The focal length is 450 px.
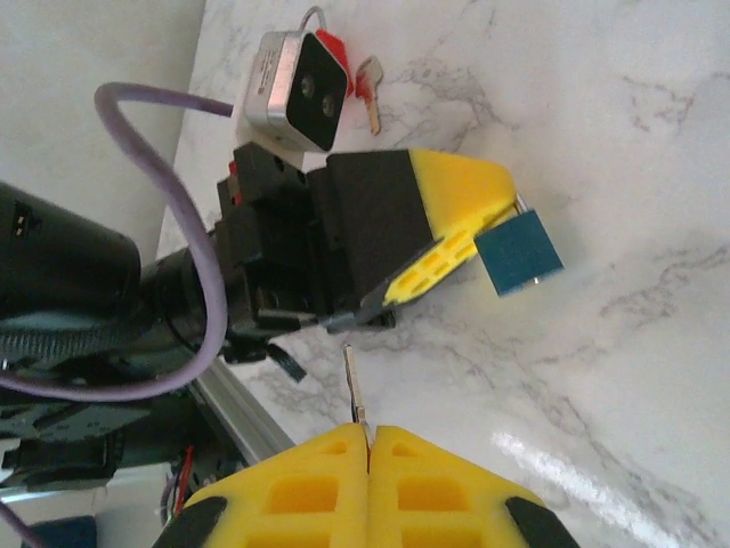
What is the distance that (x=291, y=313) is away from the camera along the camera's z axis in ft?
0.543

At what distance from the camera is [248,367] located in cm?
35.7

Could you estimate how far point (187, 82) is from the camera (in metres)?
0.630

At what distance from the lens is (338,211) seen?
17.2 centimetres

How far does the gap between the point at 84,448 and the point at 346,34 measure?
352mm

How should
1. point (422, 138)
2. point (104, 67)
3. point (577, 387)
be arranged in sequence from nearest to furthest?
point (577, 387) → point (422, 138) → point (104, 67)

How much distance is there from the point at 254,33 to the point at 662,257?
16.16 inches

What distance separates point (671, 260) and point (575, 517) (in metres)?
0.093

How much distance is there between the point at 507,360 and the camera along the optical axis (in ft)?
0.598

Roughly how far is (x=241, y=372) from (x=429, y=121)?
0.808 ft

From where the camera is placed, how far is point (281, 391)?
31.5 cm

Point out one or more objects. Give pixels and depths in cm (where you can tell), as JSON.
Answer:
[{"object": "blue padlock", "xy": [519, 254], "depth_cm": 16.1}, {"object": "silver key", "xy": [356, 388]}]

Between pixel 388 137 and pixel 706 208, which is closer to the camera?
pixel 706 208

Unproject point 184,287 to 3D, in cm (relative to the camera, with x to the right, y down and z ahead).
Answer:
(-7.3, 0.4, 18.1)

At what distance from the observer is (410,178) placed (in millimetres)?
158

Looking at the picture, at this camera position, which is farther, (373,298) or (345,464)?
(373,298)

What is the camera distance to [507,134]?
194 millimetres

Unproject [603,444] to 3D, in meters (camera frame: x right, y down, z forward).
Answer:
(0.081, 0.057, 0.151)
